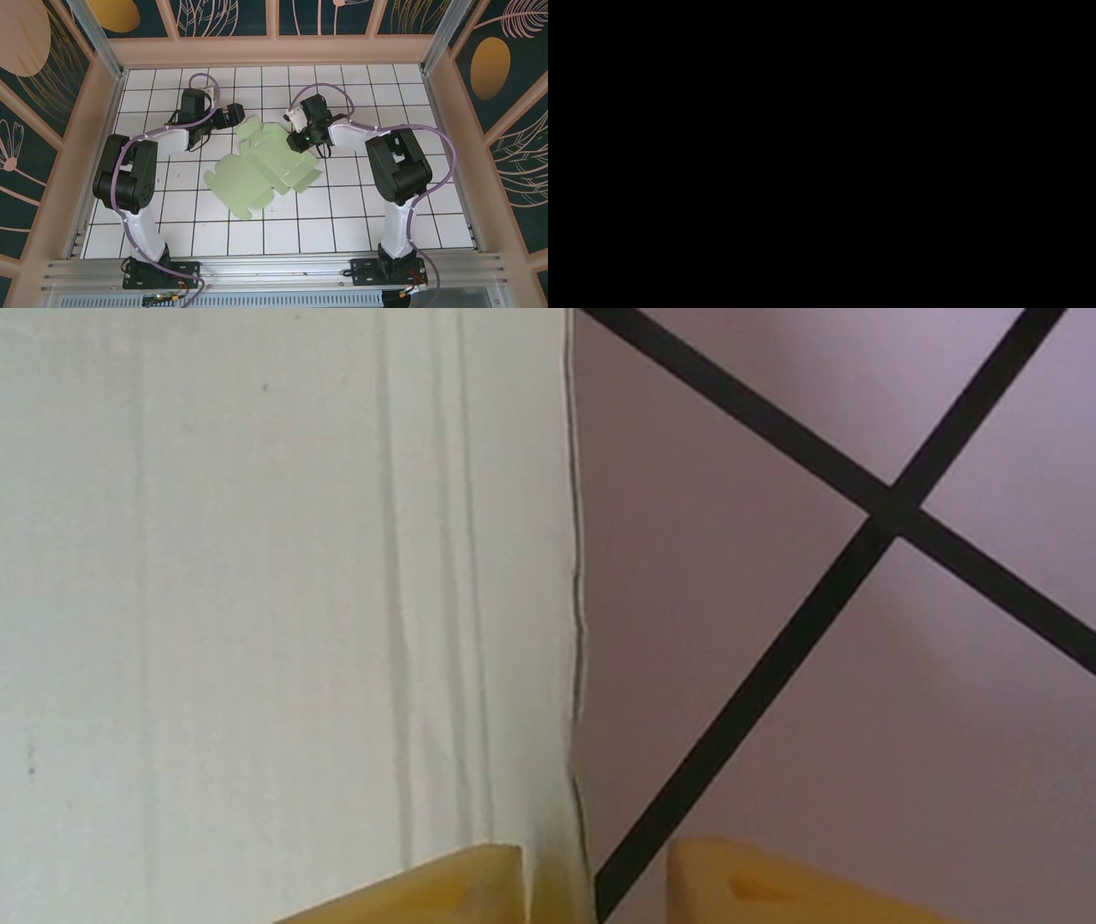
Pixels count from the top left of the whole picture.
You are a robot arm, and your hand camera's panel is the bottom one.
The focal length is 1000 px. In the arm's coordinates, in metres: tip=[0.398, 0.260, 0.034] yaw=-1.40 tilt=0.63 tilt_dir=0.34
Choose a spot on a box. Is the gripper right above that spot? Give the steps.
Box: pixel (149, 545)
Going straight down, the gripper lands at: (616, 855)
Offset right in the picture ≈ -0.059 m
Offset up in the picture ≈ 0.039 m
Picture right, in the arm's axes = (cos(yaw), sin(yaw)) = (cos(-1.40), sin(-1.40)) = (0.170, -0.985)
Picture up, in the arm's axes = (-sin(yaw), cos(yaw)) = (0.985, 0.170)
Move = offset right × picture right + offset up × picture up = -0.059 × (0.170, -0.985) + 0.039 × (0.985, 0.170) = (0.028, 0.065) m
New position = tip + move = (0.398, 0.260) + (0.028, 0.065) = (0.426, 0.325) m
Length of the move = √(0.028² + 0.065²) = 0.071 m
Lined up (within 0.02 m)? 0.071 ≥ 0.02, so no
